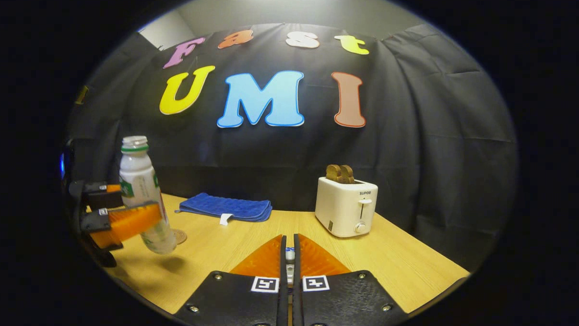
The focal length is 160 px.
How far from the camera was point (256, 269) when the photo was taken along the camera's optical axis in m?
0.075

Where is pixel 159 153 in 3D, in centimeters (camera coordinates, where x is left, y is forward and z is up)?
(66.0, 55.5, 6.7)

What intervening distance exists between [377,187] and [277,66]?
70.7 centimetres

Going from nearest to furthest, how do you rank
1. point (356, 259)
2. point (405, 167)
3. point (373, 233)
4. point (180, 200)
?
point (356, 259), point (373, 233), point (405, 167), point (180, 200)

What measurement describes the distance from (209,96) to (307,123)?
465 mm

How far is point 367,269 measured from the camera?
19.4cm

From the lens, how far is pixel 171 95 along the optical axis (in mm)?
531

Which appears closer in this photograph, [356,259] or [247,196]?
[356,259]

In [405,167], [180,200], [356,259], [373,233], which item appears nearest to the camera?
[356,259]

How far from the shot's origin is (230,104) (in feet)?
1.857

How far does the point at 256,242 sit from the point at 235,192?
324mm

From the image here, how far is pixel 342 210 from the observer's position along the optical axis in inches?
13.49

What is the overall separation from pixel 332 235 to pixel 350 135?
0.452 m

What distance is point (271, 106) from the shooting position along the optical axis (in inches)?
22.68

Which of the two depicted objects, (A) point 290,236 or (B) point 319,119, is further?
(B) point 319,119

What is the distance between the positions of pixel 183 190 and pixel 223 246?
489 mm

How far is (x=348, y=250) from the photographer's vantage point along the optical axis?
0.282 m

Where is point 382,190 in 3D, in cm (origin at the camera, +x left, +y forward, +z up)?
(-40.9, 56.5, -13.0)

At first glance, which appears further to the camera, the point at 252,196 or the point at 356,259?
the point at 252,196

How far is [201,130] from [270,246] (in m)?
0.635

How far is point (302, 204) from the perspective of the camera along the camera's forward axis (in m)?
0.606

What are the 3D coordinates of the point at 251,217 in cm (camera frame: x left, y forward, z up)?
(12.4, 45.8, -20.4)

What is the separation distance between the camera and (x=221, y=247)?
279mm
